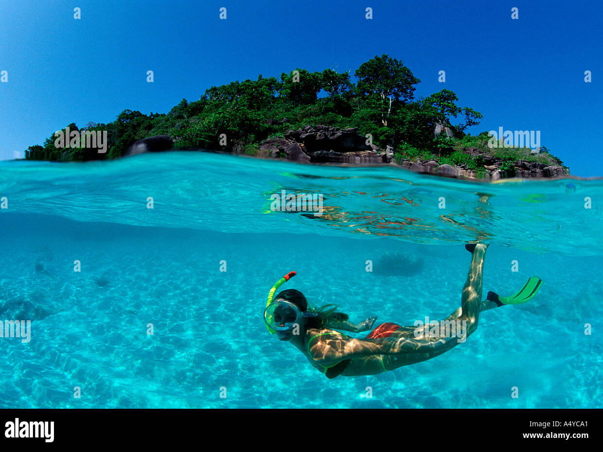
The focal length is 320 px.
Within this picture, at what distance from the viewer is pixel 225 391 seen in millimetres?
8275

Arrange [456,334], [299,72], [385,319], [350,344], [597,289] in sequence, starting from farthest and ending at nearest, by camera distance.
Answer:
[299,72]
[597,289]
[385,319]
[456,334]
[350,344]

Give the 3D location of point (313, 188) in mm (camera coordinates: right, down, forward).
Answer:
(386, -1230, 10452)

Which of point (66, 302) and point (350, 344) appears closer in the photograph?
point (350, 344)

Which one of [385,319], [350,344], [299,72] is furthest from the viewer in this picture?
[299,72]

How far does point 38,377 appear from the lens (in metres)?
8.49

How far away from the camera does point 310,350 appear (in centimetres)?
440

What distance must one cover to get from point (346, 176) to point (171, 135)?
27.0m

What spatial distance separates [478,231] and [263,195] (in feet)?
32.7

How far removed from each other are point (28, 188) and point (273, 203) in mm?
10592

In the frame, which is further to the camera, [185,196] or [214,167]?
[185,196]

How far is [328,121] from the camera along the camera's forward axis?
32264 millimetres

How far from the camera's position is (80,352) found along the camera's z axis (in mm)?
9717

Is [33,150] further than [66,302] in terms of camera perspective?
No

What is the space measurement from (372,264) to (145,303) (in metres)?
12.4

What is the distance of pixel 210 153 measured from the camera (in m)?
9.02

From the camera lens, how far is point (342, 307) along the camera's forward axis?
13.2 metres

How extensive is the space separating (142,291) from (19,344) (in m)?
4.93

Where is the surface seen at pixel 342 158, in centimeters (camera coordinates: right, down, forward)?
(154, -255, 1207)

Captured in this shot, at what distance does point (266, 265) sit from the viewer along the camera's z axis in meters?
21.6

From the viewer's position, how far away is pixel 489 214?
1168 cm

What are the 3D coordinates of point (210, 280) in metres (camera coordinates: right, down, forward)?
(-4.62, 2.78, 16.23)

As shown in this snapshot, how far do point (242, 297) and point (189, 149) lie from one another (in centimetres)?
746
